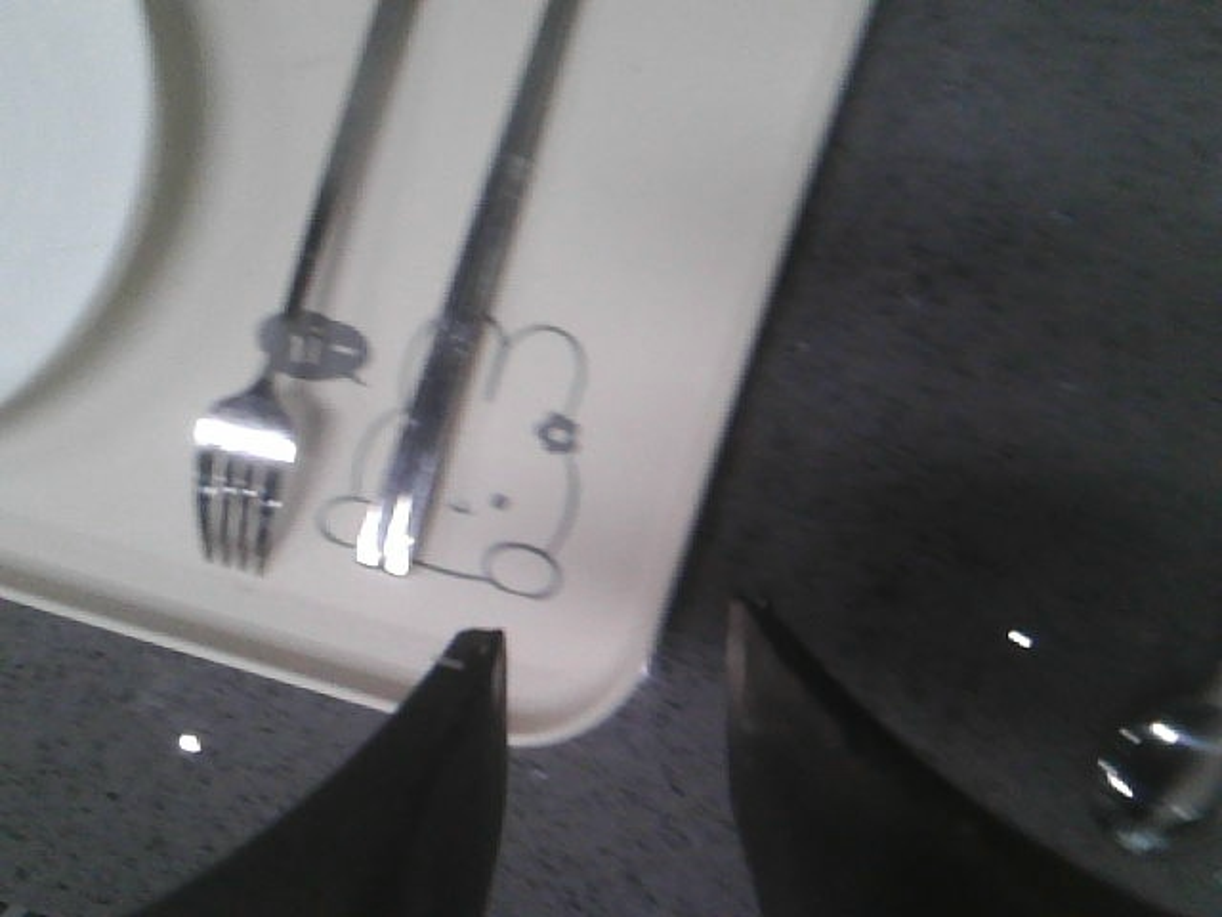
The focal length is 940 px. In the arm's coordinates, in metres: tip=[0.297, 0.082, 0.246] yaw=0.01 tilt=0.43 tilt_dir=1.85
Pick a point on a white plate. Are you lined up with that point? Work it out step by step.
White plate: at (73, 56)
Spot straight below the gripper: (685, 586)
Offset right in the picture ≈ -0.163 m
Offset up in the picture ≈ 0.147 m
Picture right, in the arm's axes = (cos(yaw), sin(yaw)) = (cos(0.01), sin(0.01)) = (1.000, 0.010)
Picture up, in the arm's axes = (-sin(yaw), cos(yaw)) = (-0.010, 1.000)
Move = offset right × picture right + offset up × picture up = -0.163 × (1.000, 0.010) + 0.147 × (-0.010, 1.000) = (-0.164, 0.145) m
Target = tip + move = (0.297, 0.082) + (-0.164, 0.145) = (0.133, 0.227) m
Distance to move = √((-0.164)² + 0.145²) = 0.219 m
Lined up (within 0.02 m)? 0.219 ≥ 0.02, so no
